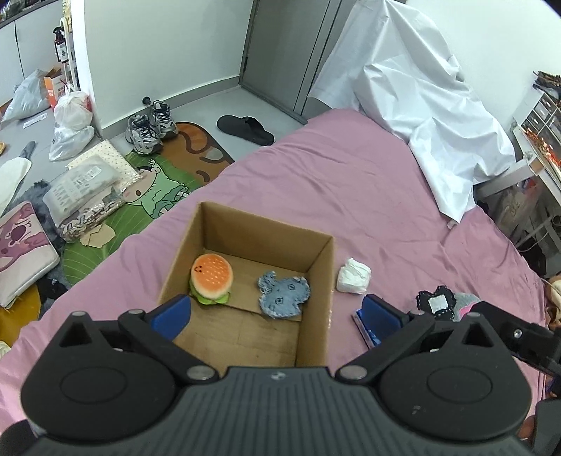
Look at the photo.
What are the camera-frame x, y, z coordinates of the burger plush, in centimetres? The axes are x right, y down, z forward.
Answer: (-7.2, 5.1, 27.9)
